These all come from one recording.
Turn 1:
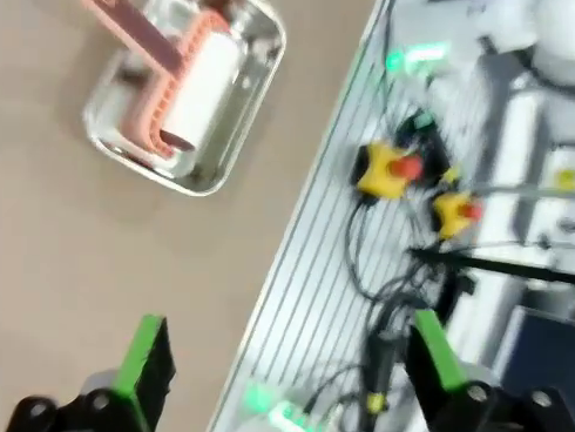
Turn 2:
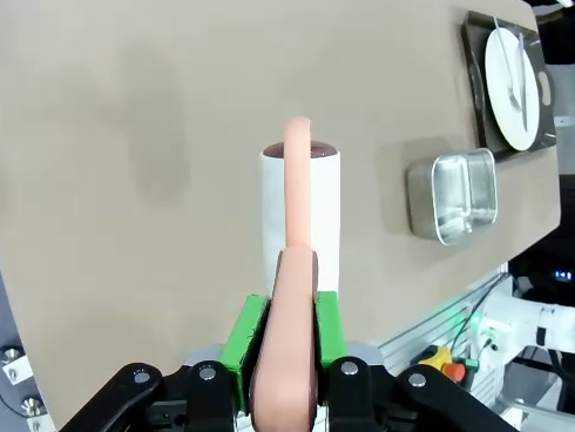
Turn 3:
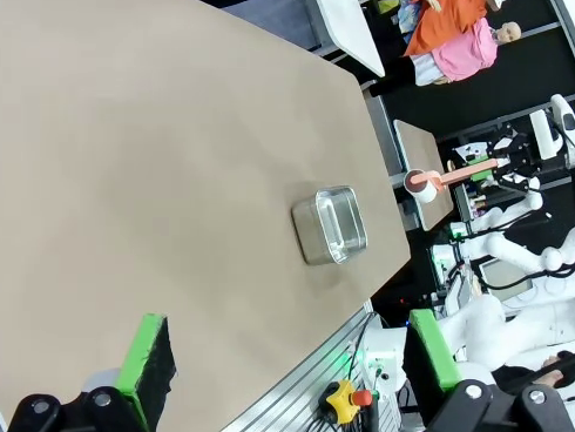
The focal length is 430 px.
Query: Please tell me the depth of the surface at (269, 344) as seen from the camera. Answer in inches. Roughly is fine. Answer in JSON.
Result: {"value_in": 22}
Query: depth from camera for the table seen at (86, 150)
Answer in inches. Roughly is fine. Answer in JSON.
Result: {"value_in": 15}
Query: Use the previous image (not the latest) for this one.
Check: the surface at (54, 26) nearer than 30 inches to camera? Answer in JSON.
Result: {"value": true}
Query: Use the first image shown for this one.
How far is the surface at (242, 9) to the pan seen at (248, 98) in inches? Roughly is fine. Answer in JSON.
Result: {"value_in": 3}
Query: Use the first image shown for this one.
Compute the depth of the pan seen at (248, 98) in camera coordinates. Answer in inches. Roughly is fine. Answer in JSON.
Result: {"value_in": 15}
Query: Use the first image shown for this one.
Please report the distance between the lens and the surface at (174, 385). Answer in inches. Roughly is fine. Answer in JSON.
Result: {"value_in": 16}
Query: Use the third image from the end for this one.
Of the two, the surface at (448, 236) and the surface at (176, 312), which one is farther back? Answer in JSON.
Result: {"value": "surface at (448, 236)"}
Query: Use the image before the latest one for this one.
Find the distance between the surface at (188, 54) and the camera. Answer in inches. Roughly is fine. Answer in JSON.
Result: {"value_in": 16}
